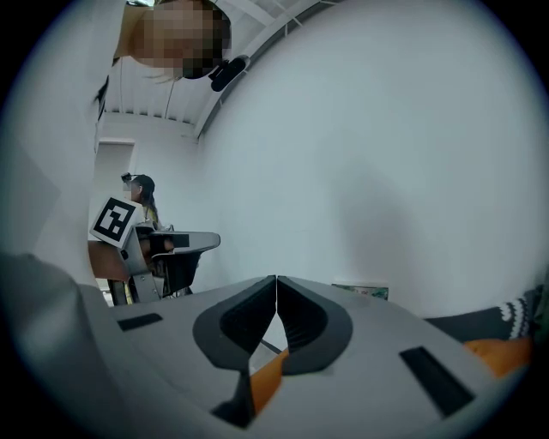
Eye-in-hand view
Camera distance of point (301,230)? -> 59.6 cm
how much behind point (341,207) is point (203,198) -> 121.7 cm
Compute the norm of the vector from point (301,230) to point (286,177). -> 28.1 cm
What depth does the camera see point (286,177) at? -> 65.8 cm
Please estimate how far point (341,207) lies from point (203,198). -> 177.2 cm
